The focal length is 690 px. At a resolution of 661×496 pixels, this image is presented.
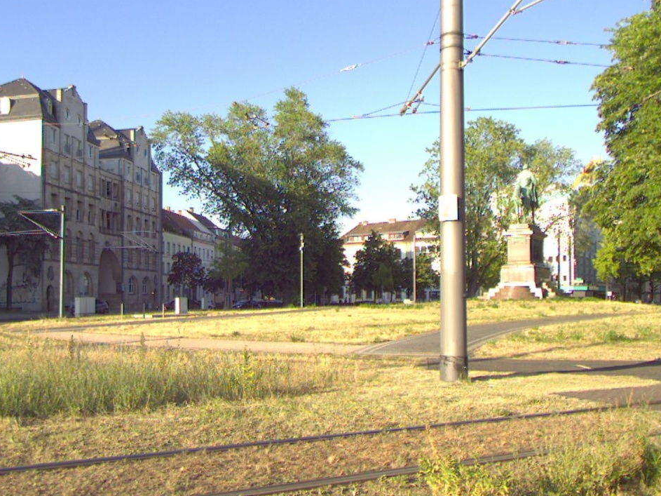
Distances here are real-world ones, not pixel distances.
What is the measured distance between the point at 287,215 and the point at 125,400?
2250 inches

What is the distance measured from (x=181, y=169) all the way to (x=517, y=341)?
51560 mm

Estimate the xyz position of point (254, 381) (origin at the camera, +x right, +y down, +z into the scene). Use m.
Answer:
(-1.13, 1.91, 10.11)

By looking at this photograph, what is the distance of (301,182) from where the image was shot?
220 ft

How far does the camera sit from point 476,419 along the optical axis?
8182mm

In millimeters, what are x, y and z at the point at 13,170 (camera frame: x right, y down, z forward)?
(-34354, -8231, 71053)

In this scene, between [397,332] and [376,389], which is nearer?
[376,389]

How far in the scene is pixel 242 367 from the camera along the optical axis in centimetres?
1008

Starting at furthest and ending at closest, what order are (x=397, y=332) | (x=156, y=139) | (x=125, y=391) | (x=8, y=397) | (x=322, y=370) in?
(x=156, y=139)
(x=397, y=332)
(x=322, y=370)
(x=125, y=391)
(x=8, y=397)

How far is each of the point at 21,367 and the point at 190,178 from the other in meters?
58.1

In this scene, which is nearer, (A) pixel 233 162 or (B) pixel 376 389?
(B) pixel 376 389

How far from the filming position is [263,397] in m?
9.41

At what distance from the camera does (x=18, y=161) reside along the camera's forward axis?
7105 cm

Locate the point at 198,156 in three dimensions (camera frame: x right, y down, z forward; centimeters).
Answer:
(-1295, -861, 6697)

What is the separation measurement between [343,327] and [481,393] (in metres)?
14.4

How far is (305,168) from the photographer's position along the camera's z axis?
7263 centimetres

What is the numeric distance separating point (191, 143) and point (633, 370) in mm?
56676

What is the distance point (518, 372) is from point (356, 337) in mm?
8735

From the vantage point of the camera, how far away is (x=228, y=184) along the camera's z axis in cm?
6742

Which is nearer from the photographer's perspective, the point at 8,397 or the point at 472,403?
the point at 8,397

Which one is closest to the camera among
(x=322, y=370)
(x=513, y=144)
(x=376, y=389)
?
(x=376, y=389)

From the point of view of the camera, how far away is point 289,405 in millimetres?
8597

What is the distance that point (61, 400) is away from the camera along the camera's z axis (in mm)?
8140
